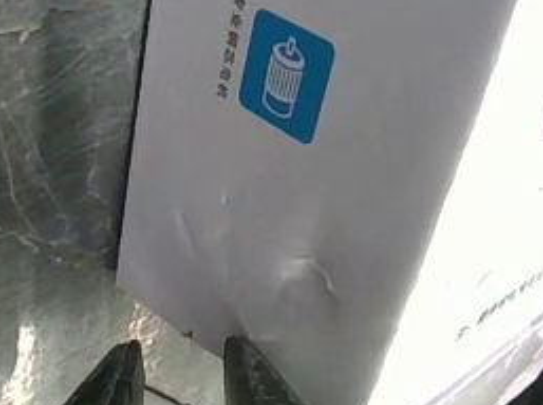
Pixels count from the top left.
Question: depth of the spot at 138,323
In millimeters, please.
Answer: 183 millimeters

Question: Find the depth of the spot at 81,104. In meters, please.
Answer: 0.138 meters

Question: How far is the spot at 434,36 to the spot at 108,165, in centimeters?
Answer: 7.2 centimeters

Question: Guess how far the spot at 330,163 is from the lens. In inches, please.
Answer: 4.5 inches

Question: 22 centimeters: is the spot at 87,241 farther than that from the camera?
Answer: no

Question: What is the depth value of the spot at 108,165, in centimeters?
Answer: 15.1 centimeters

